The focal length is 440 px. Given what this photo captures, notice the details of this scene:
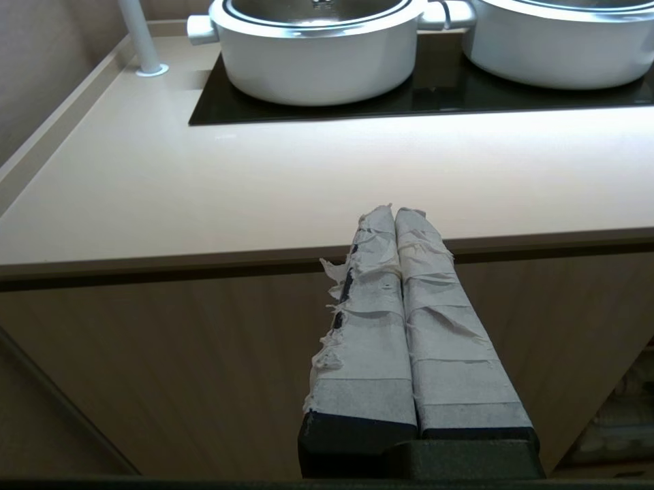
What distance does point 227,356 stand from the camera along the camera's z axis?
1.901ft

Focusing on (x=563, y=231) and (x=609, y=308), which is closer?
(x=563, y=231)

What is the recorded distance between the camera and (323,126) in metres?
0.64

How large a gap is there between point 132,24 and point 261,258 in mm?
567

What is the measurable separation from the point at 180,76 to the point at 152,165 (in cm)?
29.6

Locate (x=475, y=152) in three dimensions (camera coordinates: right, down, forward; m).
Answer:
(0.193, -0.121, 0.571)

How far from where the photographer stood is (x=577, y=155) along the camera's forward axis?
557 millimetres

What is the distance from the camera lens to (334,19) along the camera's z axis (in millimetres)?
797

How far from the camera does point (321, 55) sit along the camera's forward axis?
2.014ft

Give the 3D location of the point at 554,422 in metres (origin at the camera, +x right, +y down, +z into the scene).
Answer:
(0.404, 0.316, 0.759)

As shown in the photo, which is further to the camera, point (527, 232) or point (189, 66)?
point (189, 66)

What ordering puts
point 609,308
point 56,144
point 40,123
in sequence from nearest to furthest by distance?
point 609,308, point 56,144, point 40,123

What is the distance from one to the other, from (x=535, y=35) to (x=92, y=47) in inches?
30.90

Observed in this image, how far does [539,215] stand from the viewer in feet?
1.55

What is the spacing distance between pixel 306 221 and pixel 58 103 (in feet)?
1.76

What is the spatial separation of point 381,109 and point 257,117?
186 mm

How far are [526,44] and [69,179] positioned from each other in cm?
66.8

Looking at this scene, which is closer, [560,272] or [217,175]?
[560,272]

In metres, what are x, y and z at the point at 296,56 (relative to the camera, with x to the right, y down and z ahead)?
(-0.042, -0.259, 0.620)

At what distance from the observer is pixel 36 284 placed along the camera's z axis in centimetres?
50.1

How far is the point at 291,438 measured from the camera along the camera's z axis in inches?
29.64

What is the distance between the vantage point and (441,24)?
72.7 cm

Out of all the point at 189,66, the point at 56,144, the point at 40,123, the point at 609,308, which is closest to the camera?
the point at 609,308
